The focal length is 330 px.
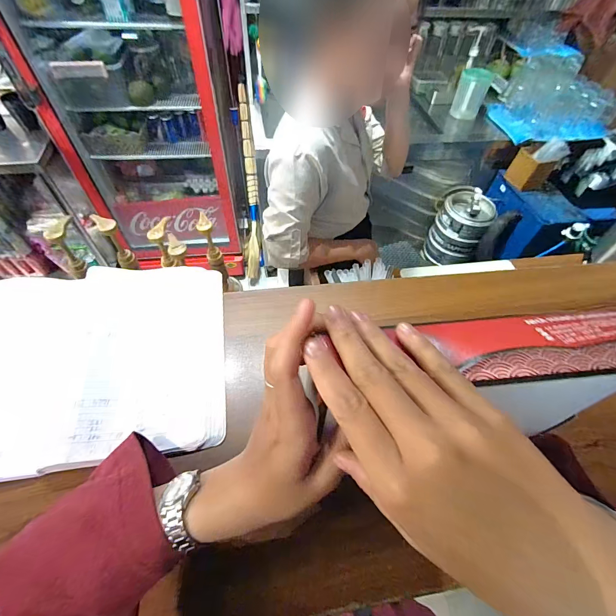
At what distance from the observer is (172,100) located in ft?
4.39

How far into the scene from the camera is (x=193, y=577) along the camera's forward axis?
0.913ft

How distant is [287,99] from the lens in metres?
0.75

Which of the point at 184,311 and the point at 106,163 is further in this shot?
the point at 106,163

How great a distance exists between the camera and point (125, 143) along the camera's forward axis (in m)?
1.39

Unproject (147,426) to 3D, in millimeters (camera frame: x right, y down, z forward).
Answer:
(-166, 123, 340)

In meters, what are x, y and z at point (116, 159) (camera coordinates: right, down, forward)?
(-0.859, -0.666, 1.471)

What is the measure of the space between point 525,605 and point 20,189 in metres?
2.08

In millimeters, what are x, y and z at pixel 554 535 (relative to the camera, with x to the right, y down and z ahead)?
(89, 82, 118)

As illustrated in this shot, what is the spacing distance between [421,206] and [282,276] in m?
1.02

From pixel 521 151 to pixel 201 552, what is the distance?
69.71 inches

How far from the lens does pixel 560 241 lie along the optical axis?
4.500ft

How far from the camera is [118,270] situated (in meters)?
0.44

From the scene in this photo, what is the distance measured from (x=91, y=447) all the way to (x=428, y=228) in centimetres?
169.8

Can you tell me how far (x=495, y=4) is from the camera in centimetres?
137.1

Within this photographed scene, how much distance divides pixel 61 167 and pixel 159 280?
1297 millimetres

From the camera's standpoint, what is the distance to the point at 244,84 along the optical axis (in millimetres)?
1530

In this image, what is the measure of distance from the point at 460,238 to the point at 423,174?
0.36 m

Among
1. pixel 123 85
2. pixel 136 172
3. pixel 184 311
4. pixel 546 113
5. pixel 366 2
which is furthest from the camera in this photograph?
pixel 136 172

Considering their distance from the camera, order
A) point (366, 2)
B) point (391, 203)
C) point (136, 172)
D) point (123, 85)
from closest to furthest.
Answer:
1. point (366, 2)
2. point (123, 85)
3. point (136, 172)
4. point (391, 203)

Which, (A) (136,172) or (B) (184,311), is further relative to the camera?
(A) (136,172)

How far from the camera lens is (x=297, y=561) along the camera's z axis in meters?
0.29

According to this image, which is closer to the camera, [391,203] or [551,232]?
[551,232]
